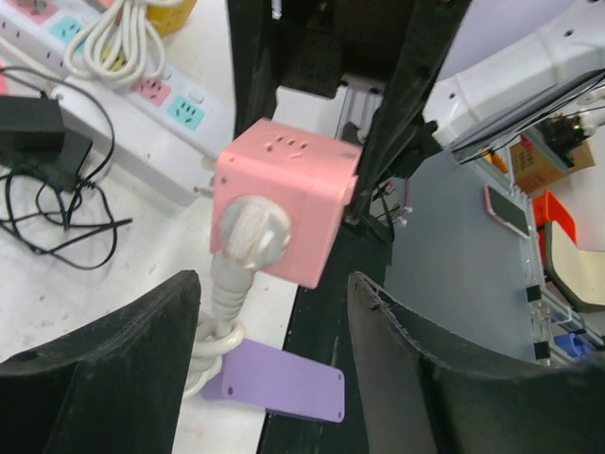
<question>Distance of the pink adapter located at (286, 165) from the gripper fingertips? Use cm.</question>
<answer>5.8 centimeters</answer>
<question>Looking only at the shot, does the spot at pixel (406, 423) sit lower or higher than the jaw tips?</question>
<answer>lower</answer>
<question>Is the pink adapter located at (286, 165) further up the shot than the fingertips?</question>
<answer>yes</answer>
